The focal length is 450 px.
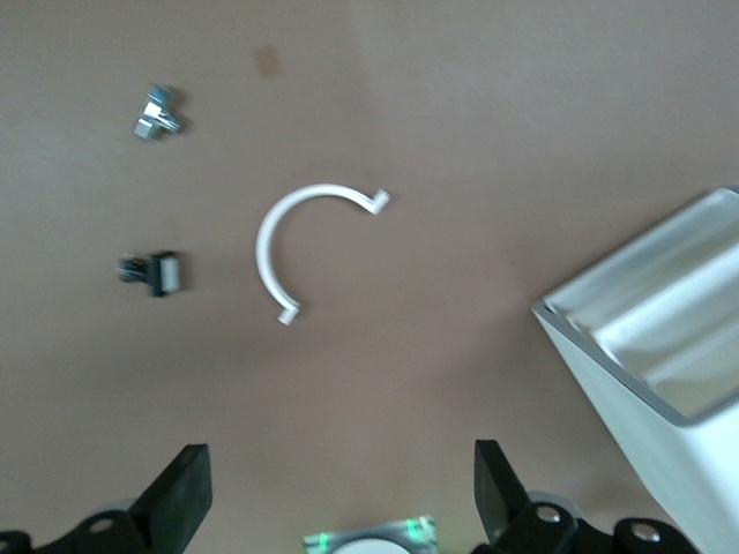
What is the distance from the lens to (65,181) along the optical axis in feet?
1.662

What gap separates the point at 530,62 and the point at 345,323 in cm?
37.4

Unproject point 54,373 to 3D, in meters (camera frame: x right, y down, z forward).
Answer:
(-0.406, 0.117, 0.565)

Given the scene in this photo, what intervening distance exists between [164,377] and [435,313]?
36.0cm

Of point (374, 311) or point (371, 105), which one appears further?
point (374, 311)

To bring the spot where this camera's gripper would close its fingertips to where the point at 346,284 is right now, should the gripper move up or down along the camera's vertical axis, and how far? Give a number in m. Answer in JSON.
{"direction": "up", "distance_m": 0.059}

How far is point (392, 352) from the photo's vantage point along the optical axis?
0.583 meters

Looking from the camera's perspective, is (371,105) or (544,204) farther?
(544,204)

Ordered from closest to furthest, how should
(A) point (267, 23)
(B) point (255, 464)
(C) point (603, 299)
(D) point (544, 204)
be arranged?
(A) point (267, 23) → (C) point (603, 299) → (D) point (544, 204) → (B) point (255, 464)

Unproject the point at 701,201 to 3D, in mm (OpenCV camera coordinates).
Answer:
(398, -98, 538)

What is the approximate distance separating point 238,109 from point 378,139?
0.159 meters

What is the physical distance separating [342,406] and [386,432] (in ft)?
0.237

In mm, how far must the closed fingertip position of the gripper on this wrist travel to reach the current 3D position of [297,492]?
532

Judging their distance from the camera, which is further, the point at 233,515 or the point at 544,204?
the point at 233,515

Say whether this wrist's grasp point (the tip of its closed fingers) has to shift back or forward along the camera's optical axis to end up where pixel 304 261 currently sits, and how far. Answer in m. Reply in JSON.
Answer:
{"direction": "forward", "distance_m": 0.381}

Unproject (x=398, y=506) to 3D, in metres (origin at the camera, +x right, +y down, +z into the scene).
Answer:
(0.038, 0.325, 0.646)

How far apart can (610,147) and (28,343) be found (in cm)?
75.2

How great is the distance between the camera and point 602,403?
0.545 meters

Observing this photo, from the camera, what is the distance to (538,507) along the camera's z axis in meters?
0.107

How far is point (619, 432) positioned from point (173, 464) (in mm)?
560

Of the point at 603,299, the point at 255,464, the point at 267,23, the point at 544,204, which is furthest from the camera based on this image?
the point at 255,464

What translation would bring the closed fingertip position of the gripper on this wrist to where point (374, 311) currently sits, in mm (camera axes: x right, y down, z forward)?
(12, -26, 403)

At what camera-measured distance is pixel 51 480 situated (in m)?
0.605

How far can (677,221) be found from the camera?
1.772 feet

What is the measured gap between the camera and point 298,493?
632 mm

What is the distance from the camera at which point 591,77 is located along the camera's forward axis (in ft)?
1.667

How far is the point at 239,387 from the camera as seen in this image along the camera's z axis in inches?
23.01
